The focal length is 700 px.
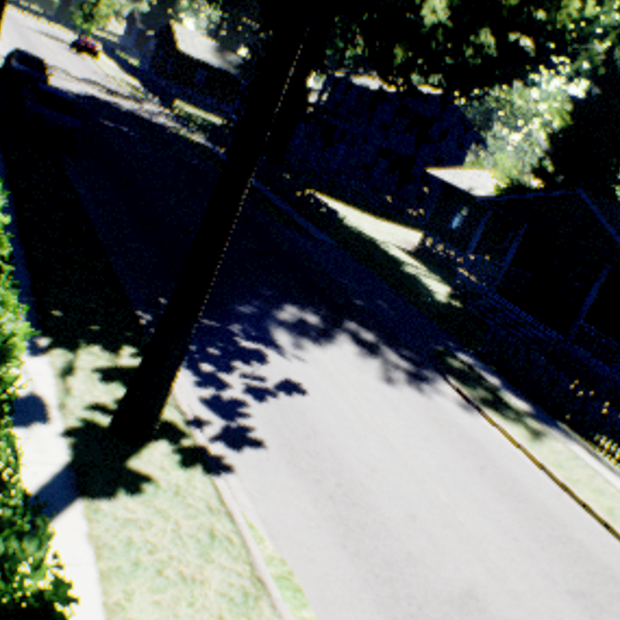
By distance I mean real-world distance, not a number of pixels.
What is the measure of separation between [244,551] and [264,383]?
550 centimetres

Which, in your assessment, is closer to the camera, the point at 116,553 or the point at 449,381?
the point at 116,553

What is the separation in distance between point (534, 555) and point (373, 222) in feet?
113

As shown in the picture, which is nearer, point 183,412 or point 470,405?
point 183,412

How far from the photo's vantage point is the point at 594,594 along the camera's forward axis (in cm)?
1144

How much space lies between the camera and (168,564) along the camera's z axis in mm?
8076

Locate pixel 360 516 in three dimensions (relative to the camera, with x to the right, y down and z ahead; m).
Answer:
(0.81, 3.20, 10.84)

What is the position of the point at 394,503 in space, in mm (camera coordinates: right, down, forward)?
(1452, 3236, 11643)

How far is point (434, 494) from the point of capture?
12505 mm

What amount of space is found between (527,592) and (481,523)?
67.1 inches

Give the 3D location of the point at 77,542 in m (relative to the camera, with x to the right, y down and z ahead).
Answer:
(-2.51, 2.53, 7.86)

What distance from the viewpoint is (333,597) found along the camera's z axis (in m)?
8.83

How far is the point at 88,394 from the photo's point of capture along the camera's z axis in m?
10.8

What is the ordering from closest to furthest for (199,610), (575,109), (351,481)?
1. (199,610)
2. (351,481)
3. (575,109)

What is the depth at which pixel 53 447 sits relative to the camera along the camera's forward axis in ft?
30.5

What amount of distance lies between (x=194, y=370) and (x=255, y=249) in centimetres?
1161

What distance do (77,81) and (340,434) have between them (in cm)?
4282

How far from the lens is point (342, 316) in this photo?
2100 cm

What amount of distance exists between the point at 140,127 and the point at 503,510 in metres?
34.0

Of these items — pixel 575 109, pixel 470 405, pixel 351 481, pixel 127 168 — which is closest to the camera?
pixel 351 481

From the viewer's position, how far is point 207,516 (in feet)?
30.1

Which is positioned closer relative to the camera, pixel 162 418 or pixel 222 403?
pixel 162 418

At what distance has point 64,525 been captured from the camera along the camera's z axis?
26.4ft
